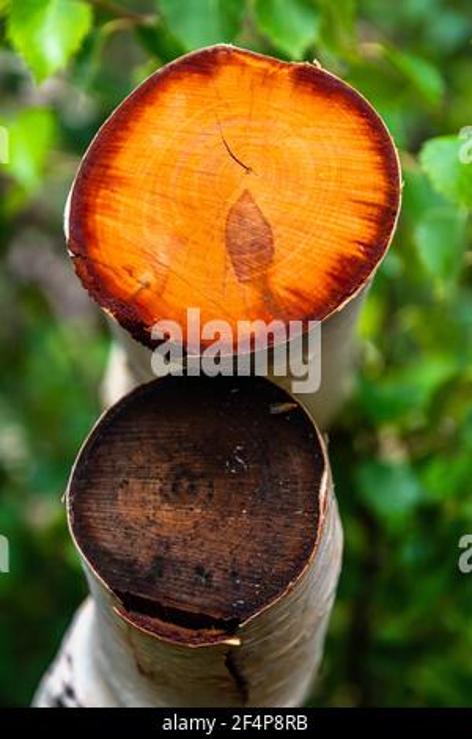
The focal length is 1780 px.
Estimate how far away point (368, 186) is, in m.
0.540
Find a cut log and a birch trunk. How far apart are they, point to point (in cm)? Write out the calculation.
Cut log: pixel (236, 203), depth ≈ 54.2 cm
Birch trunk: pixel (243, 544), depth ≈ 55.4 cm
Difference in the image plane ≈ 10.5 cm
Depth difference = 55.4 - 54.2 = 1.2 cm
Straight-line distance = √(difference in the image plane² + depth difference²) = √(10.5² + 1.2²) = 10.6 cm
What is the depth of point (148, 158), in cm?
54.5
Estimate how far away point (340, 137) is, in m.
0.543
